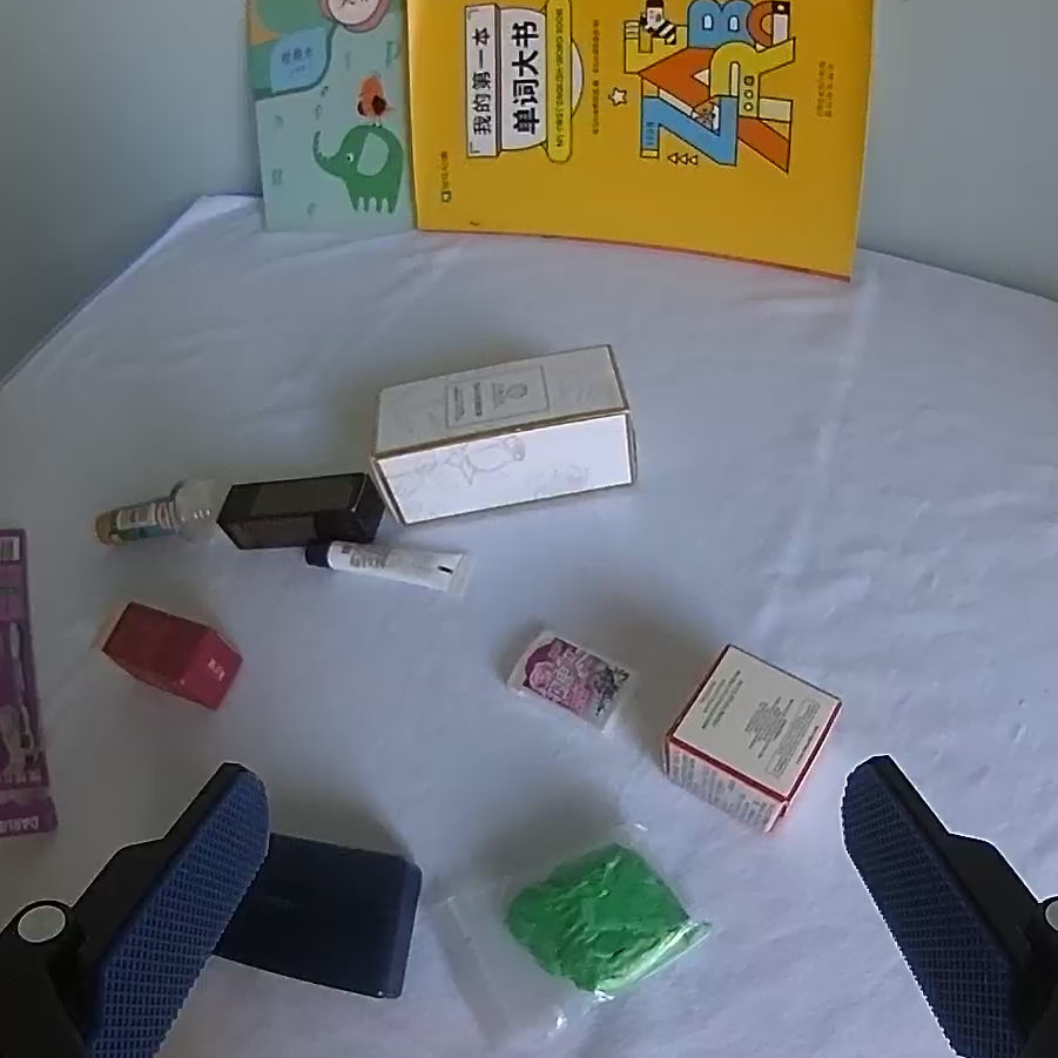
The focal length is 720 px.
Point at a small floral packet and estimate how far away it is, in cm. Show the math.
Location: (573, 679)
Edges: (521, 655), (623, 702)
Size in pixels = √((623 - 521)² + (702 - 655)²) = 112 px
Physical size ≈ 4.3 cm
Distance from the camera = focal length × physical size / size in pixels = 720 × 4.3 / 112 = 27.6 cm
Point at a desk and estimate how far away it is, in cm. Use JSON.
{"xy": [1015, 536], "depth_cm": 28.5}
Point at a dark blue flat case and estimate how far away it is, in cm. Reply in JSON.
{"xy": [322, 911], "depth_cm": 21.4}
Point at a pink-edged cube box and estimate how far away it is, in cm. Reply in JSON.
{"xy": [750, 733], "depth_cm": 21.2}
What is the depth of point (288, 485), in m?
0.326
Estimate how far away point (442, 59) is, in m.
0.423
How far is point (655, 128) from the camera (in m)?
0.404
